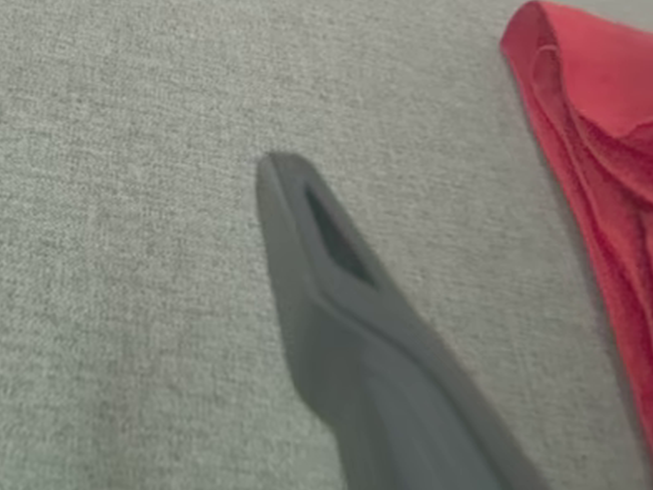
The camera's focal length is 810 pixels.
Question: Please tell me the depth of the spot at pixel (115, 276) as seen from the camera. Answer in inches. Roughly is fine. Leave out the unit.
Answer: 7

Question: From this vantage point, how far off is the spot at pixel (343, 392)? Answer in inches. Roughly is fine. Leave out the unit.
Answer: 3

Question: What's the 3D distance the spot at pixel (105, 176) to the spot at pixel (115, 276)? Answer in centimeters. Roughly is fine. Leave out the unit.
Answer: 3

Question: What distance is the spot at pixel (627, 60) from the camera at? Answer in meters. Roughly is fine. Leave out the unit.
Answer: 0.27

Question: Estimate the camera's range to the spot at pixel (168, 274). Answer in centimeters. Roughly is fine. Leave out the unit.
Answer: 18

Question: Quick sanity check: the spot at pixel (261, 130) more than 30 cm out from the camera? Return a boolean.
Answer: false

